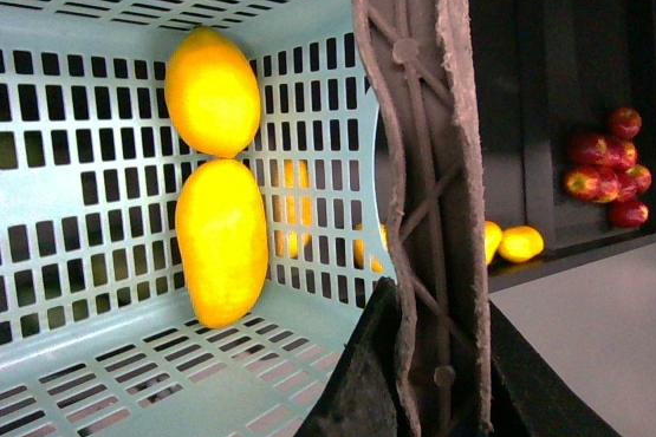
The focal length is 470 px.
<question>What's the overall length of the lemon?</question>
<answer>Approx. 8.1 centimeters</answer>
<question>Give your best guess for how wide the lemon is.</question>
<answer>Approx. 5.8 centimeters</answer>
